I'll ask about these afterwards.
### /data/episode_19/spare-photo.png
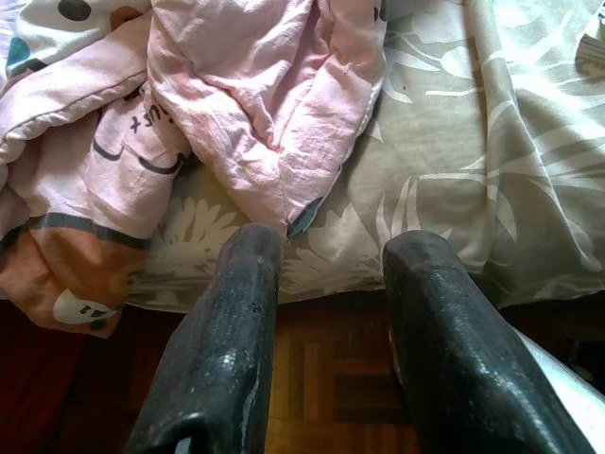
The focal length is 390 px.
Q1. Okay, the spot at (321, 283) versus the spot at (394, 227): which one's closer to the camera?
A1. spot at (394, 227)

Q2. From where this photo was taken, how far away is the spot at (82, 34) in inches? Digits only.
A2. 11.5

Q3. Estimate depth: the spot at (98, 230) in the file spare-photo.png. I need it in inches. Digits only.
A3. 11.1

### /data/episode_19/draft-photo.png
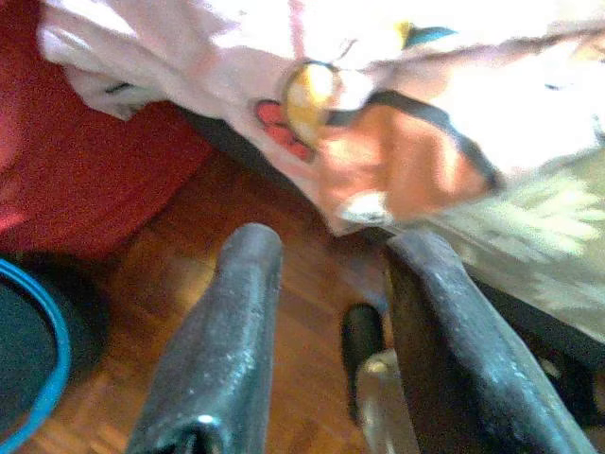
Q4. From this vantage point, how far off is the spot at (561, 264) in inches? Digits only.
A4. 9.8

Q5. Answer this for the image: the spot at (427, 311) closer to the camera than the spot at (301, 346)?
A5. yes

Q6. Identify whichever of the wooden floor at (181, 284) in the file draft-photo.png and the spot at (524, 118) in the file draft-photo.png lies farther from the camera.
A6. wooden floor at (181, 284) in the file draft-photo.png

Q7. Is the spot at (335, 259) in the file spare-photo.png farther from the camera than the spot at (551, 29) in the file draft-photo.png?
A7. yes

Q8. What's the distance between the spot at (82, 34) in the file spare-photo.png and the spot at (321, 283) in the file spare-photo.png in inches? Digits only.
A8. 10.9

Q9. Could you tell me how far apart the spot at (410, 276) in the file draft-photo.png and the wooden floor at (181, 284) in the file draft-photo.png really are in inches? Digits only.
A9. 26.0

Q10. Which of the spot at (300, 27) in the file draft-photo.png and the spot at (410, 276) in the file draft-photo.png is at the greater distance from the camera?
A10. spot at (300, 27) in the file draft-photo.png

